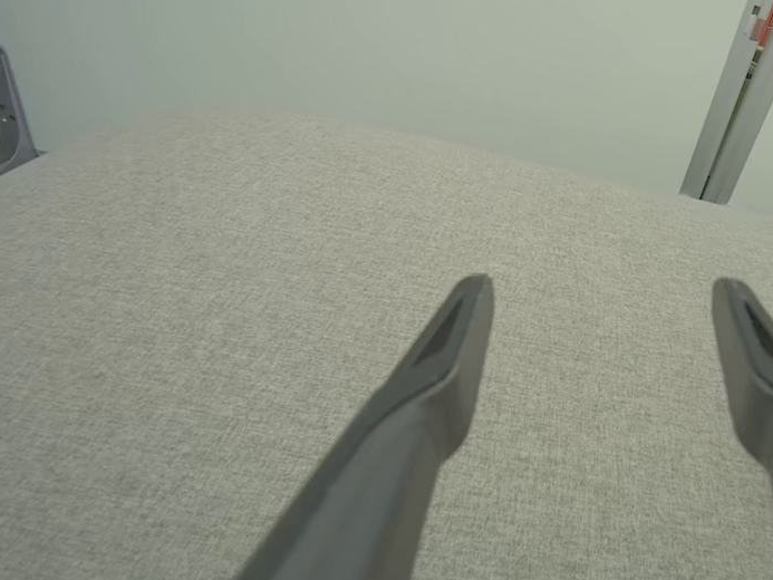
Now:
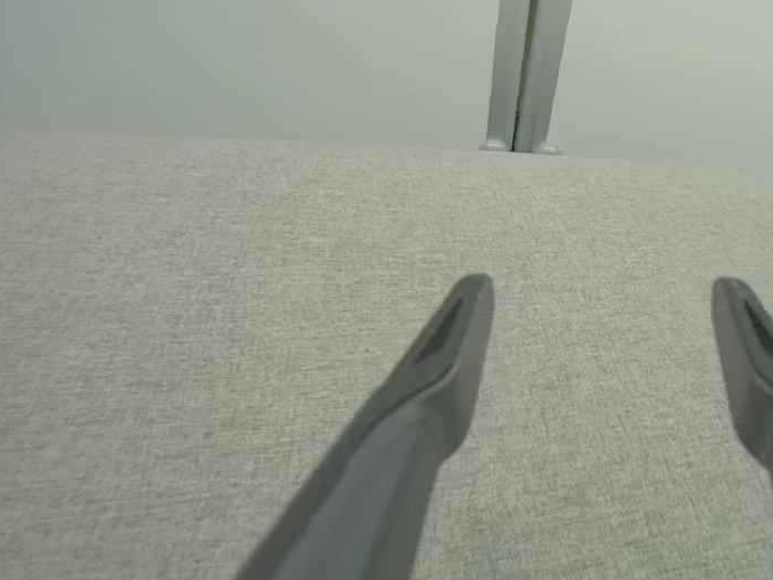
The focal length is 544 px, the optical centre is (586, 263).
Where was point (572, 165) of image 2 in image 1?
[770, 221]
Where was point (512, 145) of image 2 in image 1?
[697, 203]
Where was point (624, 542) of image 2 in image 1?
out of view
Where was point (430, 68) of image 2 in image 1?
[648, 131]
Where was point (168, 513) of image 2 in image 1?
[557, 354]
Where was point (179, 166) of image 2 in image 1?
[516, 175]
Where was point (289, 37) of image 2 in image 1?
[551, 94]
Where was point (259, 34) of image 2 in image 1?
[531, 89]
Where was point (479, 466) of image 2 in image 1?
[718, 380]
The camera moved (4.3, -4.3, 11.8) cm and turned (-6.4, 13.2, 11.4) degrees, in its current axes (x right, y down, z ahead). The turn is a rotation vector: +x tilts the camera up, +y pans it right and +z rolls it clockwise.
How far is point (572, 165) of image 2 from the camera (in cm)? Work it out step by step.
Match in image 1: (770, 221)
Lens distortion: small
With the camera's turn undone = (770, 221) rotated by (6.4, -13.2, -11.4) degrees = (624, 140)
Shift in x = 624 - 572 = 52 px
Pixels from centre = 624 - 586 = 38 px
Depth = (focal length × move right - pixels from centre × move ahead) / shift = (544 × 4.3 - 38 × 11.8) / 52 = (2339.2 - 448.4) / 52 = 1890.8 / 52 = 36.4 cm
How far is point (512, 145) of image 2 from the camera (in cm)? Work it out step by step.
Match in image 1: (697, 203)
Lens distortion: small
With the camera's turn undone = (697, 203) rotated by (6.4, -13.2, -11.4) degrees = (552, 134)
Shift in x = 552 - 512 = 40 px
Pixels from centre = 552 - 586 = -34 px
Depth = (focal length × move right - pixels from centre × move ahead) / shift = (544 × 4.3 - (-34) × 11.8) / 40 = (2339.2 - (-401.2)) / 40 = 2740.4 / 40 = 68.5 cm
